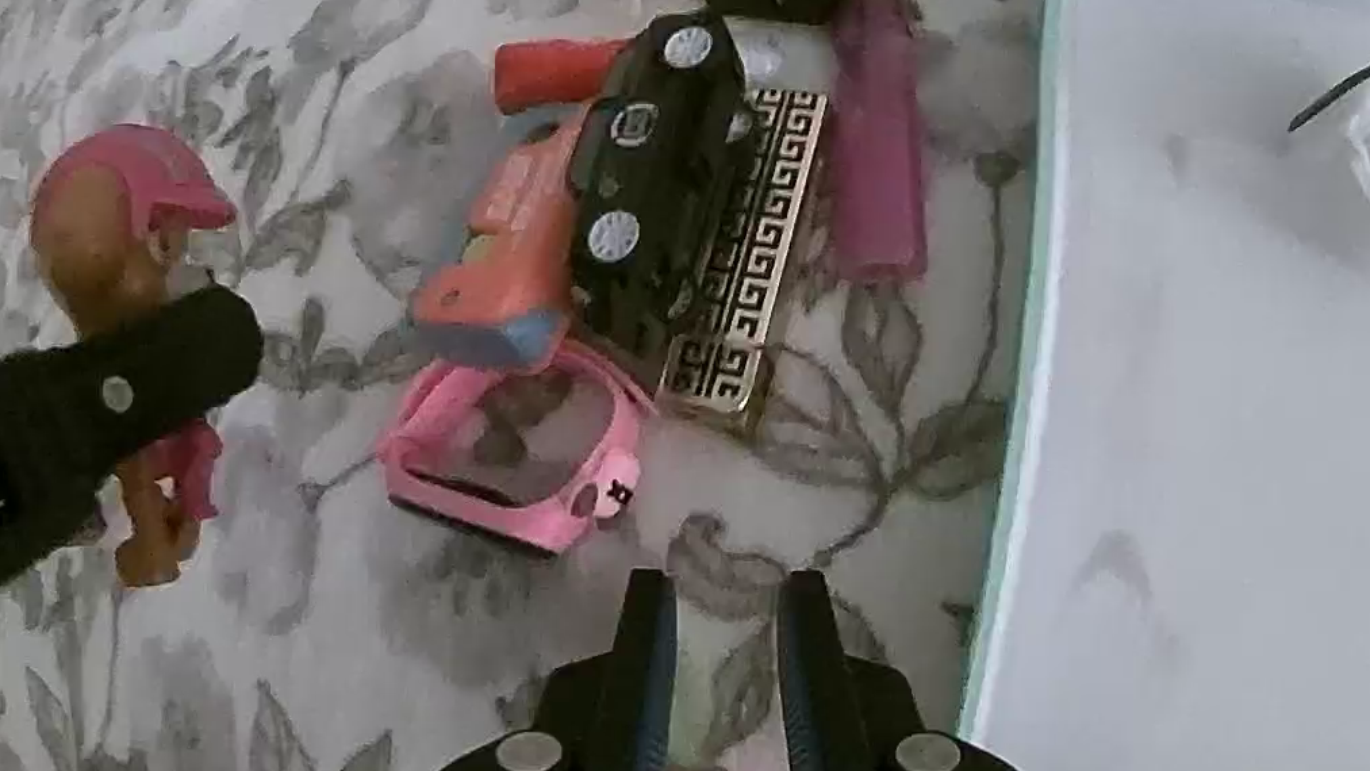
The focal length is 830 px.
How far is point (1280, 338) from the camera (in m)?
0.153
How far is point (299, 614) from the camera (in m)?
0.200
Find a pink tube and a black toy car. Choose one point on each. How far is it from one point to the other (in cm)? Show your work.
Pink tube: pixel (885, 141), depth ≈ 18.5 cm
Black toy car: pixel (668, 168), depth ≈ 15.6 cm
Offset across the image ≈ 5.0 cm
Depth offset = 18.5 - 15.6 = 2.9 cm
Distance = √(offset across the image² + depth offset²) = √(5.0² + 2.9²) = 5.8 cm
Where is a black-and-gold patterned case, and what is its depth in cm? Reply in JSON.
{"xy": [749, 263], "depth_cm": 17.8}
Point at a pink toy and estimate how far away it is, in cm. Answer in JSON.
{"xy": [513, 236], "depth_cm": 17.6}
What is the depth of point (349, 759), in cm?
18.4
